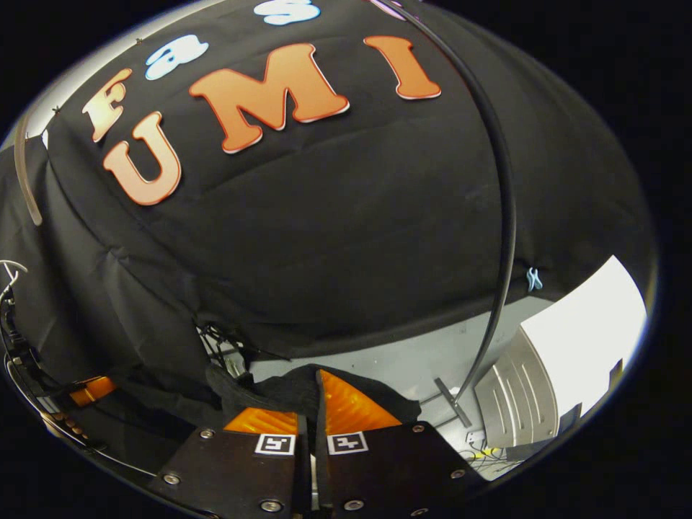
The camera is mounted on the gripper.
lens-to-spot at pixel [486, 189] distance (centimetres): 68.4
lens-to-light grey floor near [390, 360] distance (centimetres): 102.8
lens-to-spot at pixel [347, 350] distance (centimetres): 111.8
lens-to-spot at pixel [381, 138] distance (centimetres): 54.6
lens-to-spot at pixel [223, 274] distance (centimetres): 77.7
lens-to-spot at pixel [334, 390] distance (centimetres): 10.6
